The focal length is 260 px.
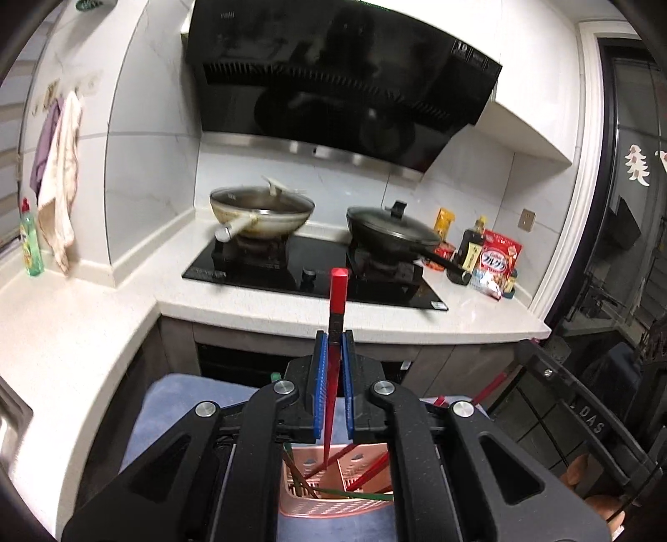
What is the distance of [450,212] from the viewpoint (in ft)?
3.52

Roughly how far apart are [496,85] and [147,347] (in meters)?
1.16

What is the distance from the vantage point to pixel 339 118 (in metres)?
0.75

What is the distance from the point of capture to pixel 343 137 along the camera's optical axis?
2.686 ft

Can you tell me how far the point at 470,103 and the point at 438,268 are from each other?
66.6 cm

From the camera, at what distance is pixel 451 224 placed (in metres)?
1.13

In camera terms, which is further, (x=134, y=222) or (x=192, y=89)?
(x=192, y=89)

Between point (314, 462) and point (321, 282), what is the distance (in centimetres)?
51.3

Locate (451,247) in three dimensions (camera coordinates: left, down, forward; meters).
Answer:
(-0.503, -0.101, 1.020)

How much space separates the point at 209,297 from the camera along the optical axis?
20.97 inches

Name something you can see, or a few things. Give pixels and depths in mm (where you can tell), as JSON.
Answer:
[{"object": "table", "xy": [292, 313], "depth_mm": 562}, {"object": "bright red chopstick", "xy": [335, 317]}, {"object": "pink utensil basket", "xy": [333, 507]}]

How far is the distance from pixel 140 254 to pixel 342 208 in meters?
0.77

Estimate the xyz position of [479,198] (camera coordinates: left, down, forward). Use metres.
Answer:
(-0.714, -0.356, 1.083)

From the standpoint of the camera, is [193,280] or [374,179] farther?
[374,179]

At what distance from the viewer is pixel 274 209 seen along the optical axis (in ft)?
2.13

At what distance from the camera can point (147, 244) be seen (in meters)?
0.59

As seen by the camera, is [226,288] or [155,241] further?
[155,241]

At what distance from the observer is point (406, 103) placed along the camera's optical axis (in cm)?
65.9
